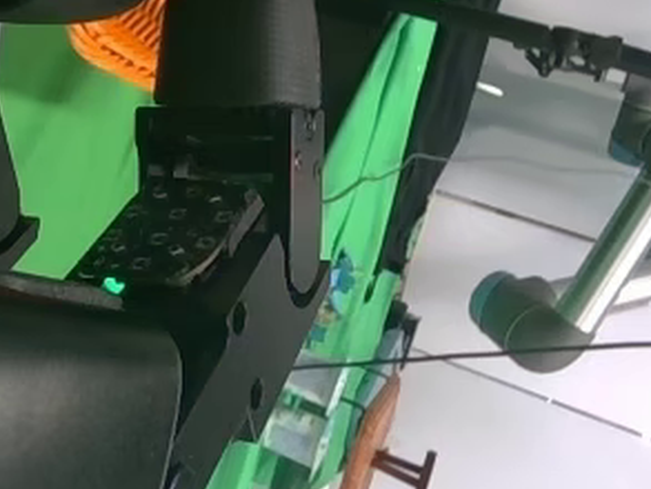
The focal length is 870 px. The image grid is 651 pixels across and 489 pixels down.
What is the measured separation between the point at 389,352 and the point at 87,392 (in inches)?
64.52

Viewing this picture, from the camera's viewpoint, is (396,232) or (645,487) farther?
(645,487)

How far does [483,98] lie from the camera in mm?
1769

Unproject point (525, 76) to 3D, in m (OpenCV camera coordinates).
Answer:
(0.380, -0.326, 1.704)

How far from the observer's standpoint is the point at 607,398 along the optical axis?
205.9cm

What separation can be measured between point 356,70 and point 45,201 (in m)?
0.501

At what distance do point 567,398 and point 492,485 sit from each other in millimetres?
256

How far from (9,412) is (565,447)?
2.096 m

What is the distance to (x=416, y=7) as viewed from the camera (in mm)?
895

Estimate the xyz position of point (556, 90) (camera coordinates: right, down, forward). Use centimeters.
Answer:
(43.5, -29.8, 170.2)

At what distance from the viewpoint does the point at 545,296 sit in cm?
159.9

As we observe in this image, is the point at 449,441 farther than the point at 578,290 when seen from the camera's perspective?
Yes

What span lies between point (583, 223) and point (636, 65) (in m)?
1.164

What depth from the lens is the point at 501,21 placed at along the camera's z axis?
2.902ft

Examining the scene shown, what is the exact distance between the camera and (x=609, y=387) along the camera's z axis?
2055mm

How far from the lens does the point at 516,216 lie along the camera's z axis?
2031 mm

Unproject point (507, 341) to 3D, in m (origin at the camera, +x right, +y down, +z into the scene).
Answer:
(0.306, 0.160, 1.578)

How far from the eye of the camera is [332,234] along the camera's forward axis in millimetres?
991

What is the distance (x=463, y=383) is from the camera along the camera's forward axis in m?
2.107

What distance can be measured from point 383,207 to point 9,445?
3.551ft
